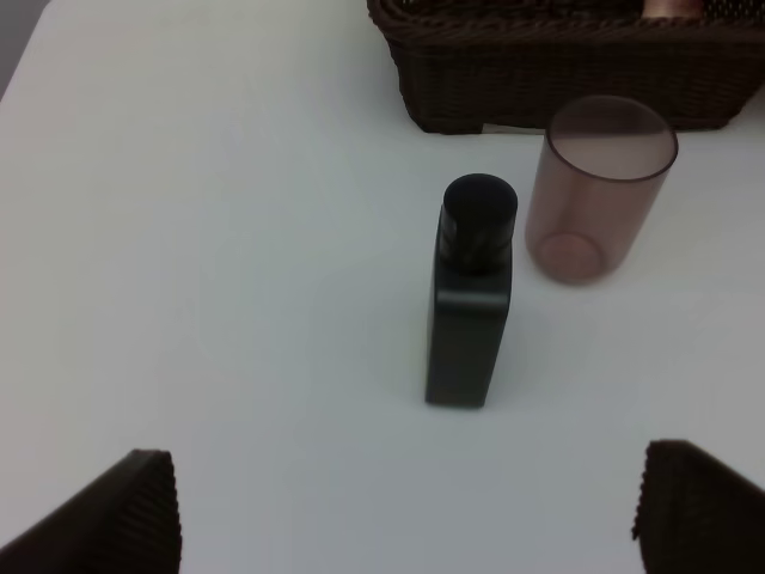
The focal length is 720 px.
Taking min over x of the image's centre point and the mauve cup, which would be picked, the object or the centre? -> the centre
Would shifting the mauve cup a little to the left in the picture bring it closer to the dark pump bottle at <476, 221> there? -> yes
